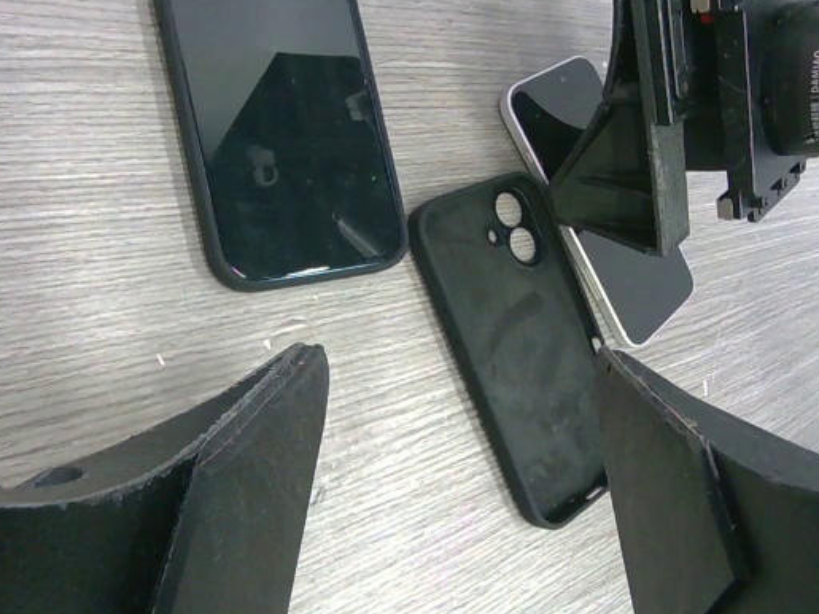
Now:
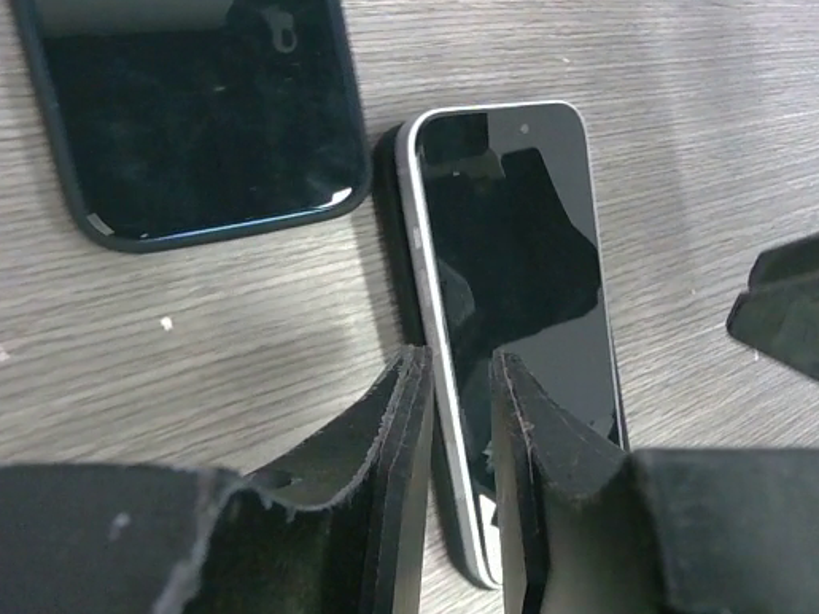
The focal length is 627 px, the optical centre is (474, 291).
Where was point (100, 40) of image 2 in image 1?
[236, 151]
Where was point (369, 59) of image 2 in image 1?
[401, 164]
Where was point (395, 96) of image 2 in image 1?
[418, 189]
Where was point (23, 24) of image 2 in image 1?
[191, 142]
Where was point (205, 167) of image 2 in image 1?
[299, 233]
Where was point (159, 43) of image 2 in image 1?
[271, 153]
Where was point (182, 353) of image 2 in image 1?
hidden
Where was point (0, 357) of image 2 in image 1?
[161, 362]
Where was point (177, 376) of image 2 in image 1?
hidden
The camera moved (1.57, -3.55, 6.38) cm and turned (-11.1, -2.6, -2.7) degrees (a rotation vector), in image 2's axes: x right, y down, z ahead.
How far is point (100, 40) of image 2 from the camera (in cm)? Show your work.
Match in image 1: (236, 151)
Lens distortion: small
Without the rotation = (236, 151) rotated by (11.1, 2.6, 2.7) degrees = (264, 8)
Parallax in x = 264 - 100 = 164 px
Pixels from centre = 264 - 474 = -210 px
Depth = (focal length * move right - pixels from centre * move ahead) / parallax = (627 * 1.57 - (-210) * 6.38) / 164 = (984.39 - (-1339.8)) / 164 = 2324.19 / 164 = 14.2 cm
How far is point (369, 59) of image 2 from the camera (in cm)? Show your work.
Match in image 1: (401, 164)
Lens distortion: small
Without the rotation = (401, 164) rotated by (11.1, 2.6, 2.7) degrees = (436, 29)
Parallax in x = 436 - 369 = 67 px
Pixels from centre = 436 - 474 = -38 px
Depth = (focal length * move right - pixels from centre * move ahead) / parallax = (627 * 1.57 - (-38) * 6.38) / 67 = (984.39 - (-242.44)) / 67 = 1226.83 / 67 = 18.3 cm
